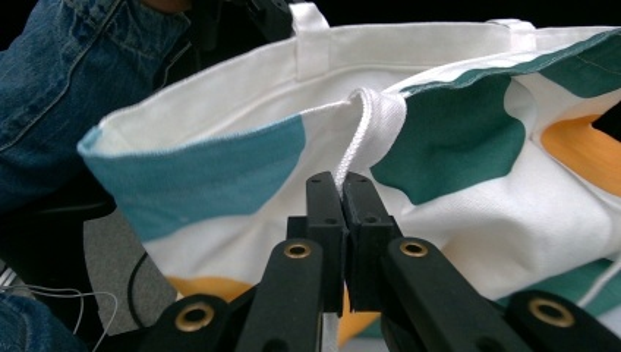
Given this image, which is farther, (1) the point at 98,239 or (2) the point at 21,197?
(1) the point at 98,239

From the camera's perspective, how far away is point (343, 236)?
78mm

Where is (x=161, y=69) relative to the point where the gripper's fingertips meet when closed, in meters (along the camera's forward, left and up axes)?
(0.216, 0.162, 0.117)

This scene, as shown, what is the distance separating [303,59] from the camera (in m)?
0.195

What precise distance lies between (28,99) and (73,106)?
0.032 metres

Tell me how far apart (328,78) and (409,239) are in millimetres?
156

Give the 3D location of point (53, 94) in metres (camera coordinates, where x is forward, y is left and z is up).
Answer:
(0.281, 0.229, 0.072)

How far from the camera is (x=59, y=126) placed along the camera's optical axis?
295mm

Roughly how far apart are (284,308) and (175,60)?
1.120ft

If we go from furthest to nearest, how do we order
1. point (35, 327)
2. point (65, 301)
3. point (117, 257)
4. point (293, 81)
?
point (117, 257) > point (65, 301) > point (35, 327) > point (293, 81)

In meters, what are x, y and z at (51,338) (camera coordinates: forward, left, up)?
(0.250, 0.204, -0.128)

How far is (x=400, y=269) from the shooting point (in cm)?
6.3

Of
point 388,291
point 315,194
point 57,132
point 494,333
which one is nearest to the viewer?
point 494,333

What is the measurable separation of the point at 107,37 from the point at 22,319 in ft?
0.793

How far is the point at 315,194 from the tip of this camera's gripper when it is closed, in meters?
0.020

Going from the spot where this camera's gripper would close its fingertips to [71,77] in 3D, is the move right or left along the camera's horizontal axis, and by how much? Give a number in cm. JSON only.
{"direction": "left", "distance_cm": 22.2}

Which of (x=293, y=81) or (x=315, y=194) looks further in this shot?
(x=293, y=81)

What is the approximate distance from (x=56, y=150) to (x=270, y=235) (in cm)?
25.3

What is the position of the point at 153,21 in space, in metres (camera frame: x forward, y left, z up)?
(0.298, 0.148, 0.146)

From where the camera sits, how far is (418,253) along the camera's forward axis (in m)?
0.068

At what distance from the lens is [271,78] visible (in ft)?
0.666

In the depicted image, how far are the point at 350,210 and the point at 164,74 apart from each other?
31.9 cm

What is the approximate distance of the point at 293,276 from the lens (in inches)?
2.40

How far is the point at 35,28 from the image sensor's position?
268 millimetres

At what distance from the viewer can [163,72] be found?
0.331 metres

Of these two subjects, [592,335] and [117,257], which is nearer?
[592,335]

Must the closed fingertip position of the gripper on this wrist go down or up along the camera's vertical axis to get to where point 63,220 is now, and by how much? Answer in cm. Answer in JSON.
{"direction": "down", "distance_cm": 4.2}
